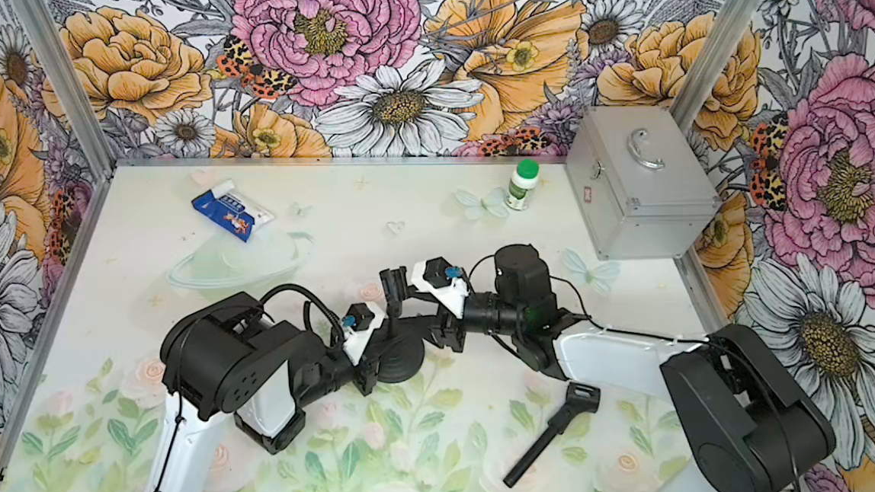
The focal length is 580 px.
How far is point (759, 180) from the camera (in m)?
0.963
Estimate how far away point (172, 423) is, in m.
0.595
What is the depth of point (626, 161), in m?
1.026
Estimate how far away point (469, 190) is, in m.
1.191
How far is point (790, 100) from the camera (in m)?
0.896
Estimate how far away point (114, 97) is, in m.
1.145
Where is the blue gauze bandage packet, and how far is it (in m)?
(241, 217), 1.097 m
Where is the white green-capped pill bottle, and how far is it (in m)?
(524, 177), 1.096 m
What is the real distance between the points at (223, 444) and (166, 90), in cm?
67.3
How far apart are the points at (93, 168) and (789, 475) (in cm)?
123.9
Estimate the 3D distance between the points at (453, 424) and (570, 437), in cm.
17.3
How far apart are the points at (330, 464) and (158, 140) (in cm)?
76.2
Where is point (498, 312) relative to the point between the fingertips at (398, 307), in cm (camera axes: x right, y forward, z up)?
13.0, -8.0, 0.6
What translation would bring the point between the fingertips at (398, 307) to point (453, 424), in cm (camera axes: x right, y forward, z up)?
8.5, 2.2, -18.3
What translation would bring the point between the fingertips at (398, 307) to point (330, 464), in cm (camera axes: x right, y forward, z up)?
-10.0, -1.8, -22.7
